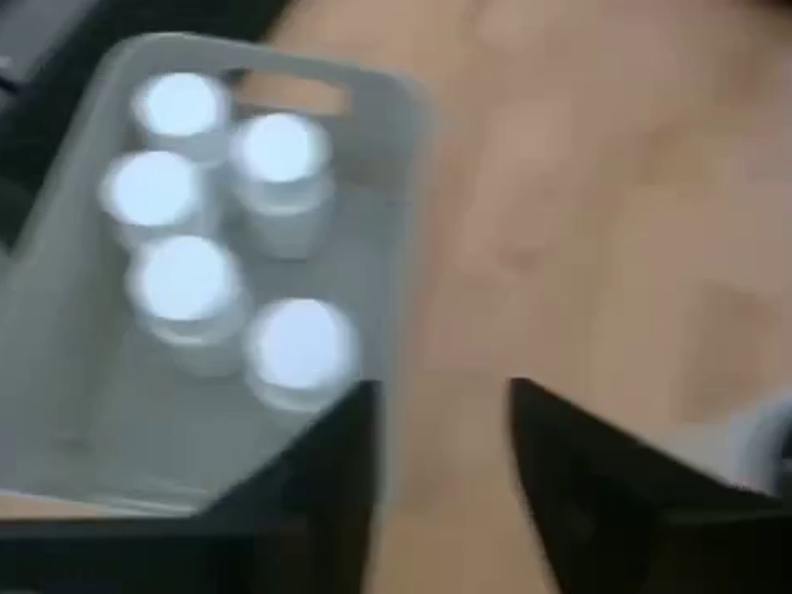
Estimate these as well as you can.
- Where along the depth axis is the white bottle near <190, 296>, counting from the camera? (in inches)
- I'd say 8 in.
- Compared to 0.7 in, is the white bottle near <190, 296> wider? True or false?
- True
